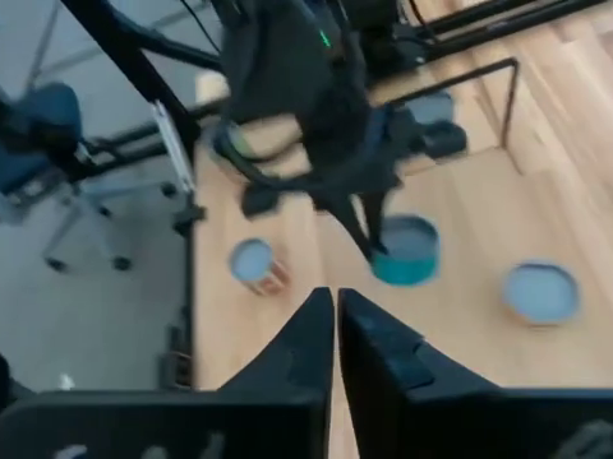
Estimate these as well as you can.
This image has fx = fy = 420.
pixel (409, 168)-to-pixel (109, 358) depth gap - 40.1 inches
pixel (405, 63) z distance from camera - 26.6 inches
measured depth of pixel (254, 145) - 28.3 inches
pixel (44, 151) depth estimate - 28.8 inches
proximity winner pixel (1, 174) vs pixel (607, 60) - pixel (607, 60)
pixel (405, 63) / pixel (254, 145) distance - 11.1 inches
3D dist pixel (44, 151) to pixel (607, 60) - 35.9 inches
